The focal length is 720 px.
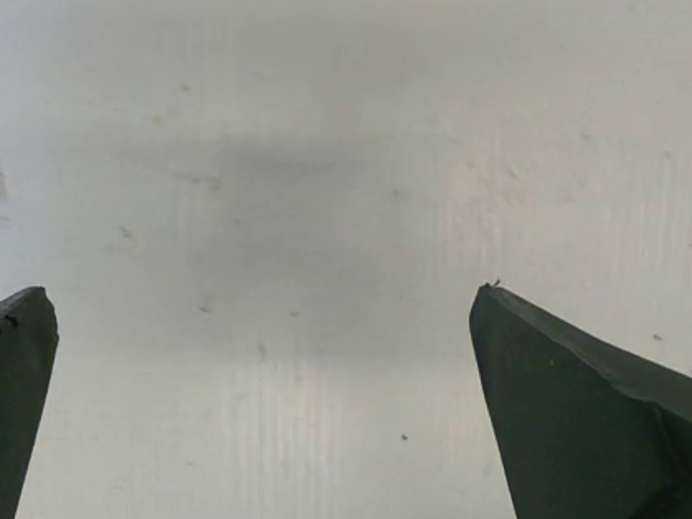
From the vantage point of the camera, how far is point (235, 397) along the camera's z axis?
29.2 centimetres

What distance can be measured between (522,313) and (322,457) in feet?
0.61

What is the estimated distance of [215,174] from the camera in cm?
27.8

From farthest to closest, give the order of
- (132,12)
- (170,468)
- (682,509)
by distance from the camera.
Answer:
(170,468)
(132,12)
(682,509)

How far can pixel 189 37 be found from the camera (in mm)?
269

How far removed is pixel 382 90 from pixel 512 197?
6.5 cm

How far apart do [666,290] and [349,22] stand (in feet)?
0.53

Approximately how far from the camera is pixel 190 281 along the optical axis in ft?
0.93

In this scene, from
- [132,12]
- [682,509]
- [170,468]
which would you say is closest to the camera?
[682,509]

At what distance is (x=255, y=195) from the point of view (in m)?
0.28

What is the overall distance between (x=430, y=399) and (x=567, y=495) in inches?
7.31

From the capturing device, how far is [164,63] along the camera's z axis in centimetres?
27.1

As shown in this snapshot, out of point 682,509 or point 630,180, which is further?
point 630,180

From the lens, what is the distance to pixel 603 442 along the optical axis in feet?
0.32

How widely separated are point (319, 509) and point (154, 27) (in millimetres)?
206

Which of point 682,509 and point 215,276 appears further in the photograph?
point 215,276

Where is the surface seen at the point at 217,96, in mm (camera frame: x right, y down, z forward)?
(-51, -64, 273)

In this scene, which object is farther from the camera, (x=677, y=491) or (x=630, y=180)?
(x=630, y=180)

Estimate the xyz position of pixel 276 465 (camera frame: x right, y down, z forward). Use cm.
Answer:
(-2.9, 8.4, 29.6)

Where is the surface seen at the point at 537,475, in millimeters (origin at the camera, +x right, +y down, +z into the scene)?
(30, 35, 121)

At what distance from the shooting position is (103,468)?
29.5cm

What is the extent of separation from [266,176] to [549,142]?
0.11 metres

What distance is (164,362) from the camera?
289 millimetres
